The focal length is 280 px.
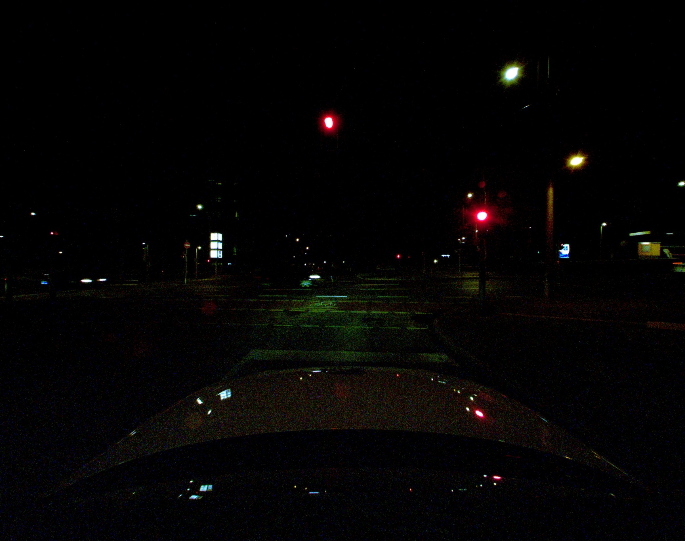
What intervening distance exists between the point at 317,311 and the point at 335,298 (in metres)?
3.83

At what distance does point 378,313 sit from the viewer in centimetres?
889

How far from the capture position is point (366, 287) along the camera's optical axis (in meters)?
18.0

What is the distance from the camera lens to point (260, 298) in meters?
12.5

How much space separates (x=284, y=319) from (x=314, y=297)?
5.23 m

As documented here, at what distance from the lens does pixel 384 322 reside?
757cm

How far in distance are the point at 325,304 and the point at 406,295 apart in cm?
492

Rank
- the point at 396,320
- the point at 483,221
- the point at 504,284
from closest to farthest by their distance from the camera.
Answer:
the point at 396,320 → the point at 483,221 → the point at 504,284

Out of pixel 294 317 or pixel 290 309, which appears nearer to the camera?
pixel 294 317

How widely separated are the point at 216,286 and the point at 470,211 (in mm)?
43779

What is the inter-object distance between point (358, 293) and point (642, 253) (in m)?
38.3

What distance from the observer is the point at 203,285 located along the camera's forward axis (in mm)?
24314

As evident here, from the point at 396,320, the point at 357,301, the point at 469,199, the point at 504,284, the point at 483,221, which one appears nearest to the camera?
the point at 396,320

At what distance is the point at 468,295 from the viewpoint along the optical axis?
1374 cm

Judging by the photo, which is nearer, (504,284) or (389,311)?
(389,311)

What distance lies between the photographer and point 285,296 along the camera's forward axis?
13482 mm

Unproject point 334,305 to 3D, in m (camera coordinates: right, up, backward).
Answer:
(-0.30, -1.31, -10.42)

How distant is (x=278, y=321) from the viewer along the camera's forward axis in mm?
7513

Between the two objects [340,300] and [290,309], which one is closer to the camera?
[290,309]

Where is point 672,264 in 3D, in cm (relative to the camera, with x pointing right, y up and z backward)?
(2145, 39, -1826)

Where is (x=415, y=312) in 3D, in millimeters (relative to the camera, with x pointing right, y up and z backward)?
(2388, -1350, -9074)

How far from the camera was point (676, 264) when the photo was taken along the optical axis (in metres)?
17.9

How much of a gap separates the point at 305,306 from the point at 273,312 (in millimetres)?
1444
